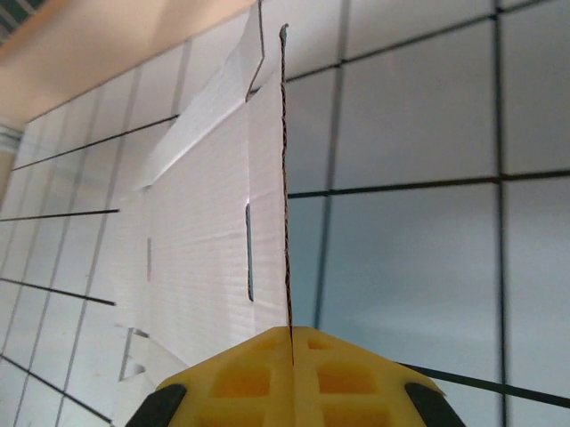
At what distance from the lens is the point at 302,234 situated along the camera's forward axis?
24.1 cm

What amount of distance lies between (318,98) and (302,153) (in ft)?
0.144

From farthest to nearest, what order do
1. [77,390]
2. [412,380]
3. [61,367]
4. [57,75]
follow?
[57,75] → [61,367] → [77,390] → [412,380]

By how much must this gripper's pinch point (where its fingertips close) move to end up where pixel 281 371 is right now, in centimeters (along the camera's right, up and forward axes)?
(-0.3, 0.5, -2.6)

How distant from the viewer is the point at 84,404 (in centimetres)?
34.5

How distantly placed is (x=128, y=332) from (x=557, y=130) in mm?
358

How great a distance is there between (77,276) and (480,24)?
18.06 inches

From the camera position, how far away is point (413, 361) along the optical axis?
0.593 feet

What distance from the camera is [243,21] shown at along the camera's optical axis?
13.45 inches

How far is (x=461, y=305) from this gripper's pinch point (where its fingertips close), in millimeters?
119

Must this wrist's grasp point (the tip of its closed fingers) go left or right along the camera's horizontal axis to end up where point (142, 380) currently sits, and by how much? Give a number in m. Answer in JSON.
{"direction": "left", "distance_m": 0.125}

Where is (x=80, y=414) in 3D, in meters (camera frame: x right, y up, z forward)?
(-0.201, -0.195, 0.343)

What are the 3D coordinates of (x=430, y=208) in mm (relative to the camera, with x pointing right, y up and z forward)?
(81, 5, 195)

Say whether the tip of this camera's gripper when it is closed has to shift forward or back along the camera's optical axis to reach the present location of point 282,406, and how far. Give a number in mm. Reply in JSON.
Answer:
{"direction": "back", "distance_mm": 36}

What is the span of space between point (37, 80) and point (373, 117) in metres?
0.542

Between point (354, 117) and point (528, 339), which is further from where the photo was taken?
point (354, 117)

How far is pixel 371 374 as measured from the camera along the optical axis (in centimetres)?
6.6

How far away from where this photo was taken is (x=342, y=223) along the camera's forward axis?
22.5 cm

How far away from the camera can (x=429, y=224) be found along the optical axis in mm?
193

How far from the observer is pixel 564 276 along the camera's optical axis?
0.505ft

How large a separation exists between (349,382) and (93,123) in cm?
53.7

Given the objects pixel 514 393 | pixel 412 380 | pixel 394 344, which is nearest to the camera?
pixel 412 380

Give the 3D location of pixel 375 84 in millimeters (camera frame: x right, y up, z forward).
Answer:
(61, 89, 236)

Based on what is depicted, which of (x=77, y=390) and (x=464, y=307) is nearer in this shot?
(x=464, y=307)

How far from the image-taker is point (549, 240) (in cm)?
16.0

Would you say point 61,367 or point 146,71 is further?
point 146,71

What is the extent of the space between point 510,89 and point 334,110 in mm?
107
